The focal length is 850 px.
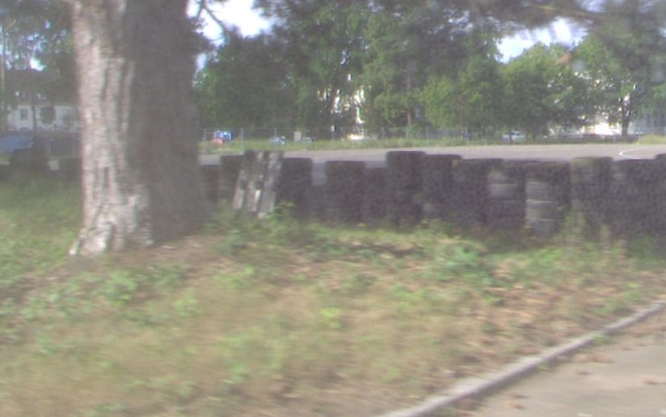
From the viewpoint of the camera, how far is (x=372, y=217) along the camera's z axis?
44.7 feet

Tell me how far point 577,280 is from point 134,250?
3530mm

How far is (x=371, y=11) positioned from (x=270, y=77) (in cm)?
261

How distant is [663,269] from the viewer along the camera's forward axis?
8154mm

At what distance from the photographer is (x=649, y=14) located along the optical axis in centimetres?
610

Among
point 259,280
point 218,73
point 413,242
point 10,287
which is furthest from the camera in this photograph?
point 218,73

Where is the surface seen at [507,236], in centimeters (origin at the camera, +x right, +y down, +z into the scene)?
(194, 32, 943)

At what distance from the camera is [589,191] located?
1088 cm

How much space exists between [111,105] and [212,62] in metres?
7.37

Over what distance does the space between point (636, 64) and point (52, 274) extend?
6762 mm

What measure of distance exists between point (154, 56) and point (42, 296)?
6.85 feet

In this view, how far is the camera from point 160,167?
7.49 meters

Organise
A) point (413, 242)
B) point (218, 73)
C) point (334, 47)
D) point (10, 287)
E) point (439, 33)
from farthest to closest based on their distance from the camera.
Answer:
point (218, 73)
point (334, 47)
point (439, 33)
point (413, 242)
point (10, 287)

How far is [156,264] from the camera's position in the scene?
264 inches

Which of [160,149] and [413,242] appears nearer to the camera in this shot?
[160,149]

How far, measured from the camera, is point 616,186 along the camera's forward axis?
34.4 feet

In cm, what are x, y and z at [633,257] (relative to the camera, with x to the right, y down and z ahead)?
(325, 54, 893)

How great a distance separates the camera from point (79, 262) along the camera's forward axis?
716 centimetres

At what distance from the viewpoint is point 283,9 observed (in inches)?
470

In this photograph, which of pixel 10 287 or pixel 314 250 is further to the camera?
pixel 314 250

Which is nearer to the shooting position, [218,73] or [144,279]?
[144,279]

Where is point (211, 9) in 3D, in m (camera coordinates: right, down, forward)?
(-1.82, -2.93, 13.50)

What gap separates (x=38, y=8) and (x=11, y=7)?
91 cm
